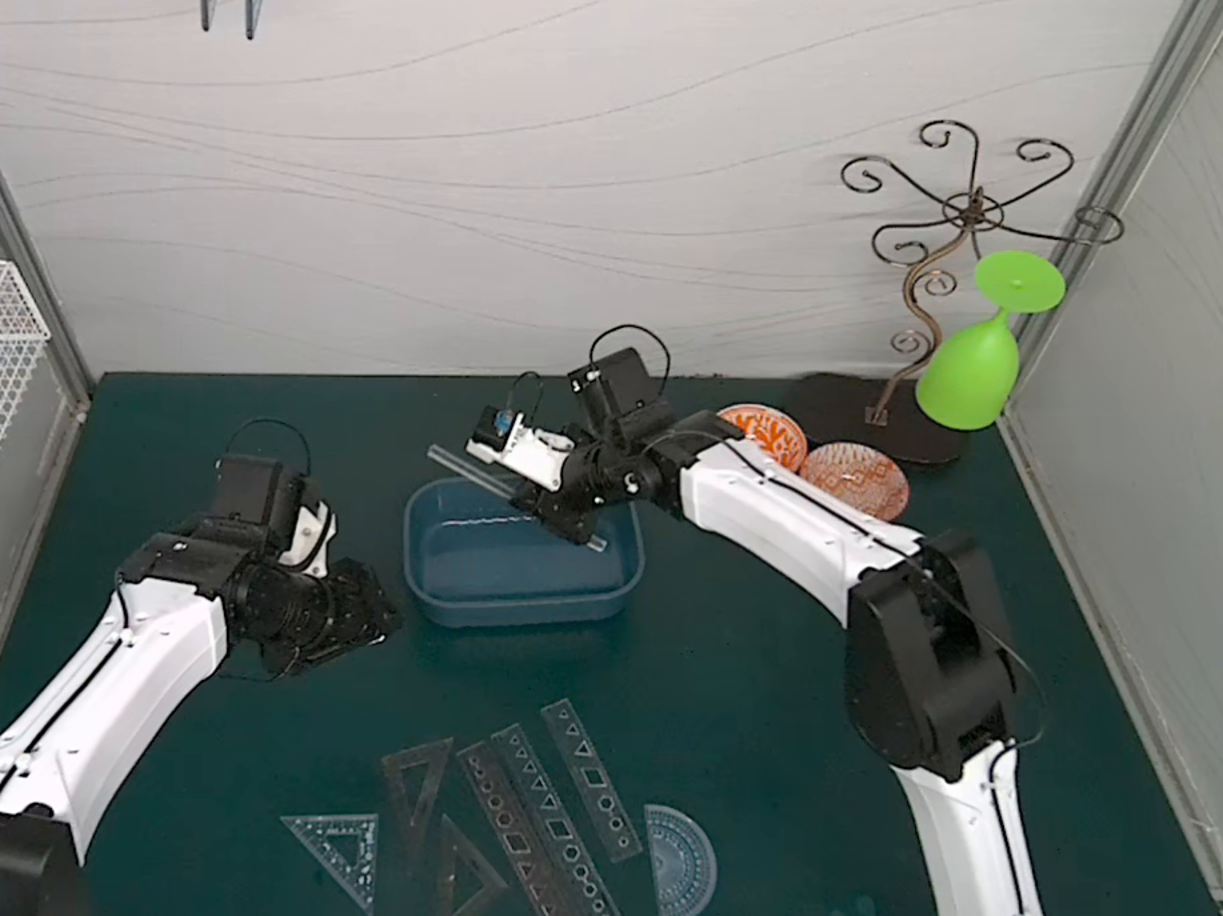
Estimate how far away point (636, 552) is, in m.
0.999
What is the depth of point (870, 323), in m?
1.220
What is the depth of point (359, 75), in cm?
96.0
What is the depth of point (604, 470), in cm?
83.5
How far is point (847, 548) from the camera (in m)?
0.611
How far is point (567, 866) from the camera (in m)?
0.860
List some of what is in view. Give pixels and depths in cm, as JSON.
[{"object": "clear protractor", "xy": [683, 870], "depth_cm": 85.9}, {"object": "green plastic goblet", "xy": [967, 382], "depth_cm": 91.9}, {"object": "brown metal cup stand", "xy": [890, 419], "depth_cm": 117.1}, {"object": "stencil ruler large dark", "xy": [516, 795], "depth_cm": 89.8}, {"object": "clear triangle ruler", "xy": [347, 842], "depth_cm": 87.2}]
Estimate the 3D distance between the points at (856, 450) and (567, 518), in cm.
41.2
